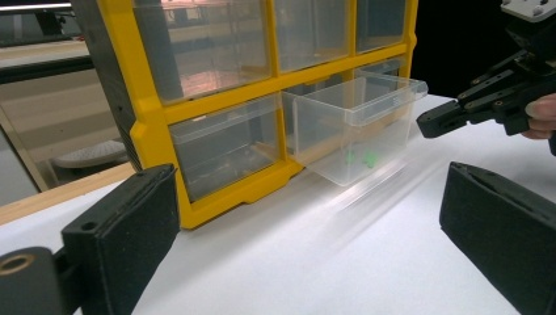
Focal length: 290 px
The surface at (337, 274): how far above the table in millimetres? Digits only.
0
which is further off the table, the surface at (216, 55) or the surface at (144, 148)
surface at (216, 55)
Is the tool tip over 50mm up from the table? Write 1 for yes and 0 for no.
1
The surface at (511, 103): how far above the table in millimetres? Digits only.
96
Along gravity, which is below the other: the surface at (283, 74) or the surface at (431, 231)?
surface at (431, 231)
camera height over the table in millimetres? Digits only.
183
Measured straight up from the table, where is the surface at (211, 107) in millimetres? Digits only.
113
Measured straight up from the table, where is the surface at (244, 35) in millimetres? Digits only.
165
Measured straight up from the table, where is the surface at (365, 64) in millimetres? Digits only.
110
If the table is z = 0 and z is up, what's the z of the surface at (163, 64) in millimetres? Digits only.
154
